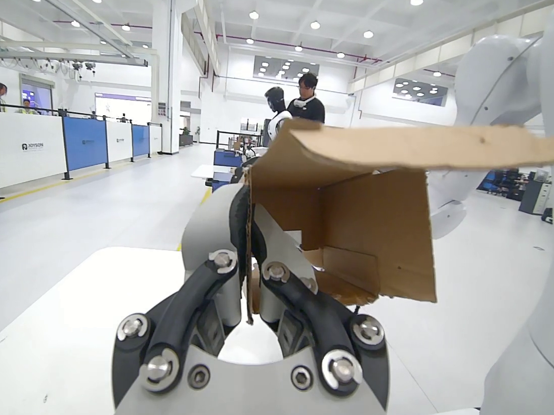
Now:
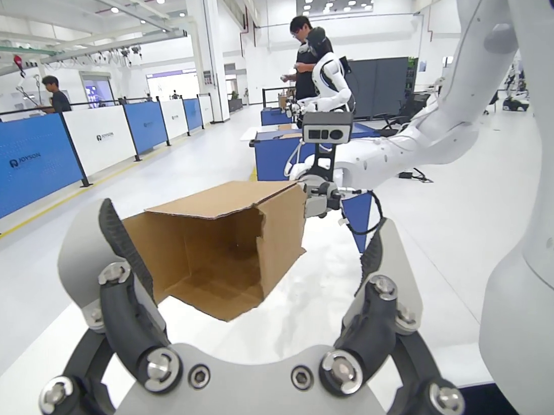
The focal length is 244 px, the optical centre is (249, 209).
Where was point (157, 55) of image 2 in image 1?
[111, 76]
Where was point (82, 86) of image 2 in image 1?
[19, 89]
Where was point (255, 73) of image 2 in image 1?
[209, 115]
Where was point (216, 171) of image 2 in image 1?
[158, 203]
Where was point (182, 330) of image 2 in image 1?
out of view
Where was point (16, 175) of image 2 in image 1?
out of view
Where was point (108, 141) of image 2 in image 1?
[34, 152]
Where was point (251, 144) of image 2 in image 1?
[208, 182]
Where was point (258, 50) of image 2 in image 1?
[215, 96]
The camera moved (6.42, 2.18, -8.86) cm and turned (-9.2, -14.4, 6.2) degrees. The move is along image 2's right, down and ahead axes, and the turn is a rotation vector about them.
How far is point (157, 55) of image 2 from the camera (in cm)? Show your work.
Same point in image 1: (111, 76)
Lens distortion: too large to triangulate
Depth by eye: about 626.1 cm
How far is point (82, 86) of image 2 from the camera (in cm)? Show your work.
Same point in image 1: (19, 89)
Lens distortion: too large to triangulate
Depth by eye: about 568.4 cm
